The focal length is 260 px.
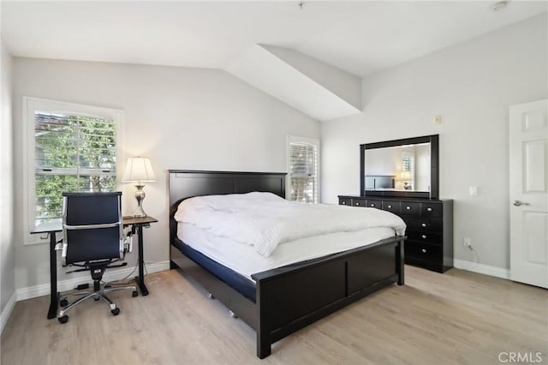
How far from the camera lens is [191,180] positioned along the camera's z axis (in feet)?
12.4

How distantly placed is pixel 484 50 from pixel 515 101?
0.80 m

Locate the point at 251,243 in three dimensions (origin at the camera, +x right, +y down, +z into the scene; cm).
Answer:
(-17, 47, 201)

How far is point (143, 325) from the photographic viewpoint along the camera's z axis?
224 cm

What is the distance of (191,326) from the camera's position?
7.29 feet

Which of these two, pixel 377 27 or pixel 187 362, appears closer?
pixel 187 362

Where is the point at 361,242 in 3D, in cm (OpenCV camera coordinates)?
(87, 59, 261)

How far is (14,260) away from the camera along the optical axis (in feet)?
8.87

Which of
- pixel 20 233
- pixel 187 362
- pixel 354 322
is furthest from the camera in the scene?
pixel 20 233

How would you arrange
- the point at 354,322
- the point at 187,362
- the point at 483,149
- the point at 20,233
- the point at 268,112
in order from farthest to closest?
the point at 268,112, the point at 483,149, the point at 20,233, the point at 354,322, the point at 187,362

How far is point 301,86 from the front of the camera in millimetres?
4246

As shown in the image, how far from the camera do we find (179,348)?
6.31ft

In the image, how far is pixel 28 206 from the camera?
279 cm

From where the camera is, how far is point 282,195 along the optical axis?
4.82 metres

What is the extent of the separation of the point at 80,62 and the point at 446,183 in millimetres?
4983

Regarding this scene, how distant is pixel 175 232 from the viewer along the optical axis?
3.65 m

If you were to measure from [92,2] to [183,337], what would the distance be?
9.13 feet

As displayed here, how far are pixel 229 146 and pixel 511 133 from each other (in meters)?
3.70

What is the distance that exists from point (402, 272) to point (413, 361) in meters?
1.36

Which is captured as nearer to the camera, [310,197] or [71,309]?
[71,309]

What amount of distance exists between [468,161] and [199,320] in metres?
3.80

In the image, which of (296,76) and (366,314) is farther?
(296,76)

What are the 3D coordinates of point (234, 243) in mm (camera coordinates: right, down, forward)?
(-337, 519, 2240)
